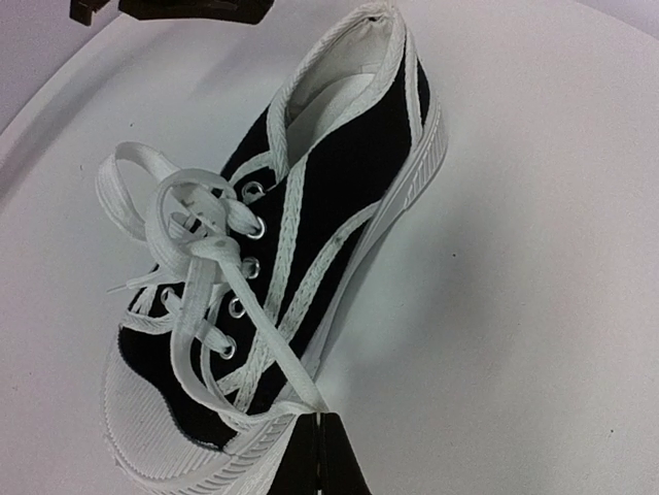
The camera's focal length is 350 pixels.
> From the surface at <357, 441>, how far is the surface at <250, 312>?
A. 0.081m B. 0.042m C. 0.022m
A
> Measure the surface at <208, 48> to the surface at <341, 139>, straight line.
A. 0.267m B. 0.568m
A
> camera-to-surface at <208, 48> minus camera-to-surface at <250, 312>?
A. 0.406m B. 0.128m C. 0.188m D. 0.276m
C
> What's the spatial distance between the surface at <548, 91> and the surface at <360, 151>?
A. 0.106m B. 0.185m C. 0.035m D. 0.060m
B
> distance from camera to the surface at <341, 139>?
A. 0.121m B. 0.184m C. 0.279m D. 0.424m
A
